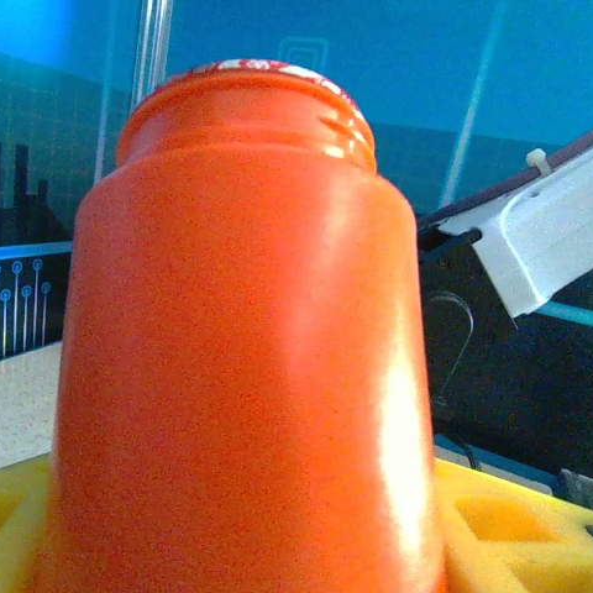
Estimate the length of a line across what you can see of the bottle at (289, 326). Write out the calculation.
Physical size ≈ 4.6 cm
Opposite edges: (64, 326), (421, 326)
Size in the image = 421 - 64 = 357 px
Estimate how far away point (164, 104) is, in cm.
6.5
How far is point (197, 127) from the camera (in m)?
0.061
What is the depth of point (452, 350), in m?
0.243
